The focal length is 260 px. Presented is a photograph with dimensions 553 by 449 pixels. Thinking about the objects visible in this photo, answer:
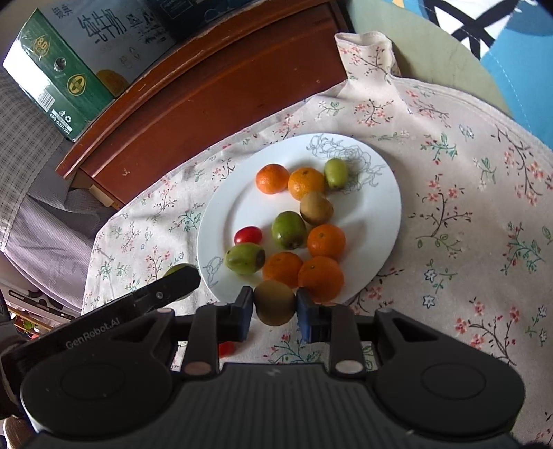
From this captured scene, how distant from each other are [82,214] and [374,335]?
659 mm

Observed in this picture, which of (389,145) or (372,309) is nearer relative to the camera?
(372,309)

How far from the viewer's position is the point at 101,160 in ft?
1.057

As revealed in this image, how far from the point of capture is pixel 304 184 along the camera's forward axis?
22.4cm

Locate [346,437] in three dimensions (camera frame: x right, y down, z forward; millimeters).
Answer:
(14, 38, 35)

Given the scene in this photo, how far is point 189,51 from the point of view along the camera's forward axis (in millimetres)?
226

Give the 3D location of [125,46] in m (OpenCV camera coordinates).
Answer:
(-0.226, -0.287, 0.269)

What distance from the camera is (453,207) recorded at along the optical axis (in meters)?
0.177

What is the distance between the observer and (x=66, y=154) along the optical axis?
284 mm

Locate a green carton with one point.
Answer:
(58, 72)

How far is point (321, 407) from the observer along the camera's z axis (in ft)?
0.144

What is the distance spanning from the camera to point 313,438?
0.036m

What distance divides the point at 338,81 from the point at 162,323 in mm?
351

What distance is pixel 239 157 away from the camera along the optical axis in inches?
12.64

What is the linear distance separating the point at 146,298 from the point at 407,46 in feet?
0.951

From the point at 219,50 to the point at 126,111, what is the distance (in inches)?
5.44

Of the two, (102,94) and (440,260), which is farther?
(102,94)

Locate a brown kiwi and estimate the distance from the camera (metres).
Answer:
[275, 302], 0.130 metres

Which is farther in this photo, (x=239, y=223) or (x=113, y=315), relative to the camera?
(x=239, y=223)
